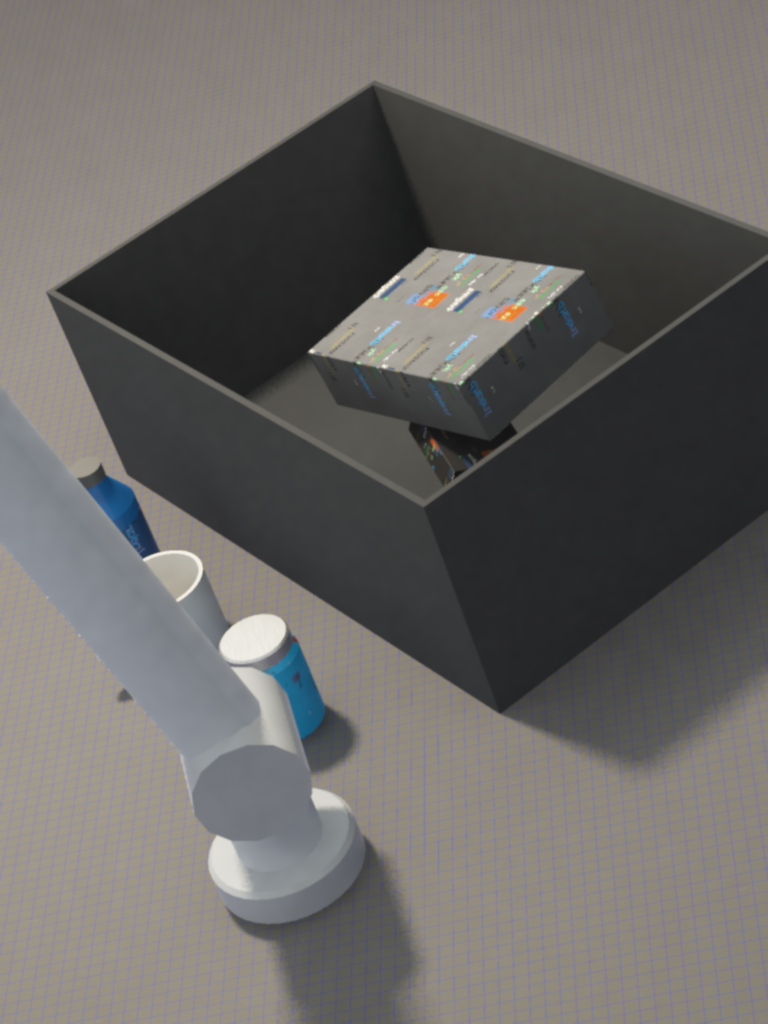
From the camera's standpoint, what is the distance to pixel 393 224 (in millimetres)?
2805

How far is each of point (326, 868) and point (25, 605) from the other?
1.882 ft

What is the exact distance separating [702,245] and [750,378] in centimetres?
14.8

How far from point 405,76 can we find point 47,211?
44.0 centimetres

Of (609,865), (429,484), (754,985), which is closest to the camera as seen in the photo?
(754,985)

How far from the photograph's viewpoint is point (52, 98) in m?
3.44

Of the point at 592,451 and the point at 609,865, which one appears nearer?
the point at 609,865

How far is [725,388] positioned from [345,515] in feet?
1.08

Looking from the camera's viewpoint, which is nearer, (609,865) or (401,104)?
(609,865)

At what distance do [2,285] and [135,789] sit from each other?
0.93 m

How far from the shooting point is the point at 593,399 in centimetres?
222.0

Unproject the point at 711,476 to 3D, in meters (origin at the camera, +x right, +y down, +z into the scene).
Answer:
(0.273, -0.030, 2.329)

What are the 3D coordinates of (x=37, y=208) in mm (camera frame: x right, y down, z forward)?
(-400, -351, 3226)

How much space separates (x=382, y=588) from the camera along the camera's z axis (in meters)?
2.33

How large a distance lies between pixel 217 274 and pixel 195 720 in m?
0.74

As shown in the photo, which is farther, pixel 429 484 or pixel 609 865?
pixel 429 484

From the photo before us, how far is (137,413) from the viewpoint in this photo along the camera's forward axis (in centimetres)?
258.9

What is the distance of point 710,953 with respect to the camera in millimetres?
2004

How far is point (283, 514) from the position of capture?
7.953 ft

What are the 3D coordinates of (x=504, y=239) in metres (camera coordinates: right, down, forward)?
(0.116, -0.263, 2.695)

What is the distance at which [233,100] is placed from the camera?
3.29 m

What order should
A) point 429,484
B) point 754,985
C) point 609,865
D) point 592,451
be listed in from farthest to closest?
point 429,484, point 592,451, point 609,865, point 754,985

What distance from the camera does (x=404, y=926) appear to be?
2118 millimetres
